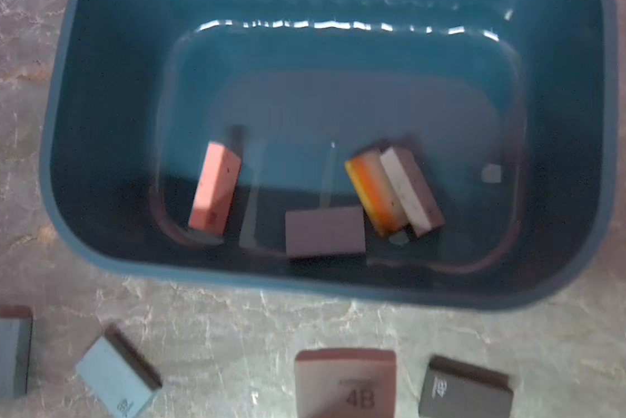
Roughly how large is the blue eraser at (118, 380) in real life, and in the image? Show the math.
True span: about 4.6 cm
Opposite edges: (89, 349), (144, 408)
Span in pixels = sqrt((144 - 89)^2 + (408 - 349)^2) = 81 px
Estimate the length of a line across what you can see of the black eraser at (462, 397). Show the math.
True span: about 4.6 cm
Opposite edges: (422, 387), (511, 410)
Span in pixels = sqrt((511 - 422)^2 + (410 - 387)^2) = 92 px
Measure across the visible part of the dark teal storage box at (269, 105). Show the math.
True span: about 24.4 cm
Opposite edges: (49, 100), (616, 114)
Span in pixels = sqrt((616 - 49)^2 + (114 - 100)^2) = 567 px
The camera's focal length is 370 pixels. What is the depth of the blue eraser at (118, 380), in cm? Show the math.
Depth = focal length * true span / span in pixels = 370 * 4.6 / 81 = 21.0 cm
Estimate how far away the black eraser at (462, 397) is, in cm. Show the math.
Depth = focal length * true span / span in pixels = 370 * 4.6 / 92 = 18.5 cm
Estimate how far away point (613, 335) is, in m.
0.202
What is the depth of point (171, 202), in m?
0.226
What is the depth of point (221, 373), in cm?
21.7
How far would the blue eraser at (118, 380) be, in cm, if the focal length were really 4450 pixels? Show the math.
Depth = focal length * true span / span in pixels = 4450 * 4.6 / 81 = 252.7 cm
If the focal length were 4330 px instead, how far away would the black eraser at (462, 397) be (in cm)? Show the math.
Depth = focal length * true span / span in pixels = 4330 * 4.6 / 92 = 216.5 cm
